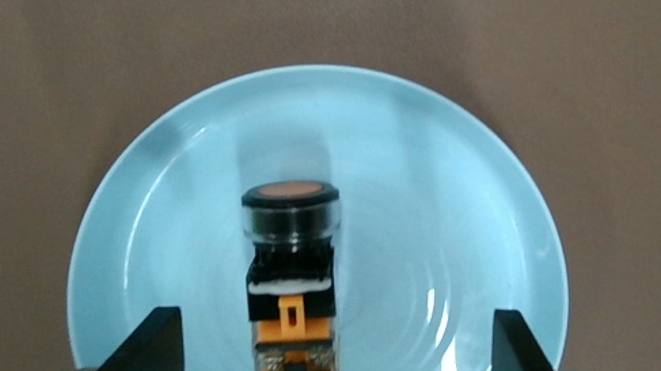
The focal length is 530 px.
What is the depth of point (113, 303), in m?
0.201
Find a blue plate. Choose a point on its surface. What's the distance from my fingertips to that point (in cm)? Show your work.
Where the fingertips would meet: at (337, 338), depth ≈ 16.4 cm
Blue plate: at (445, 241), depth ≈ 20.8 cm
Ahead = object depth − fingertip depth = 20.8 − 16.4 = 4.4 cm
Right of the fingertips ≈ 4.0 cm
Down from the fingertips ≈ -2.2 cm
Distance = √(ahead² + right² + down²) = √(4.4² + 4.0² + (-2.2)²) = 6.3 cm
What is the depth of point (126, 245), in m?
0.200
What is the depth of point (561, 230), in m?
0.214
